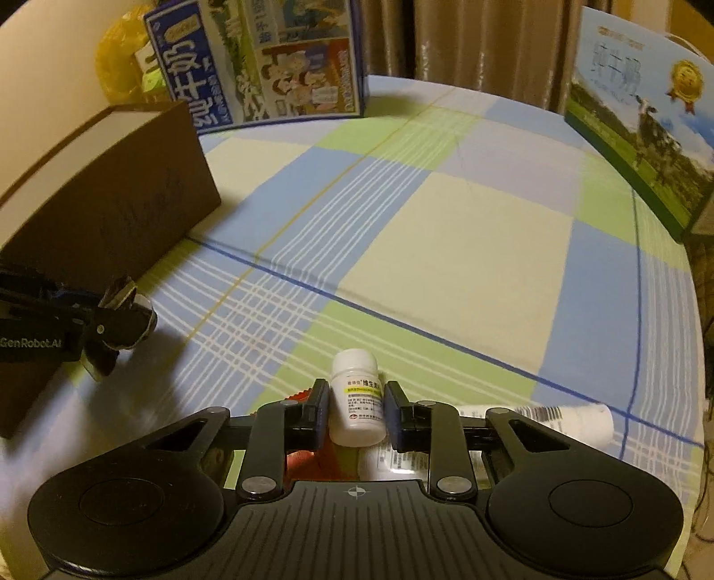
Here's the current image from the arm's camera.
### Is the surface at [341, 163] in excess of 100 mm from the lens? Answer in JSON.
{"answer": true}

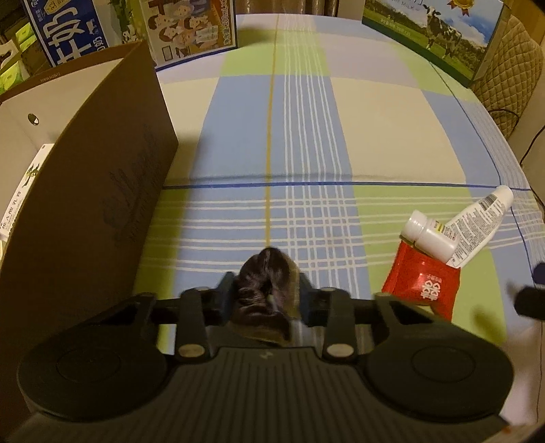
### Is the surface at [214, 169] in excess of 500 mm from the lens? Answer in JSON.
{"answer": false}

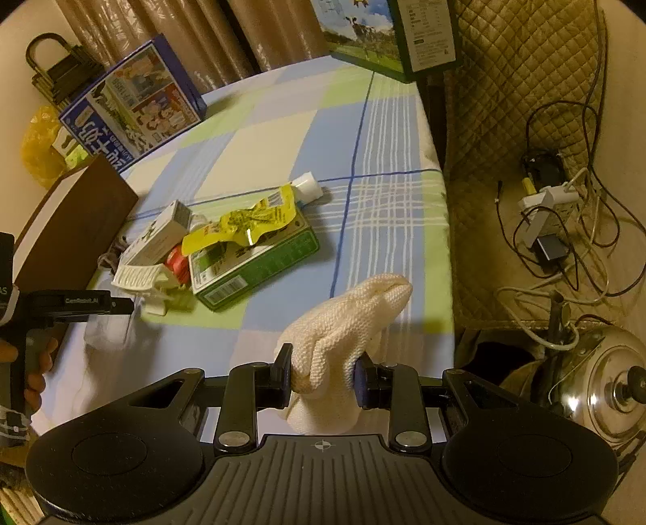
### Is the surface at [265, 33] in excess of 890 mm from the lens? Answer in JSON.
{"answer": true}

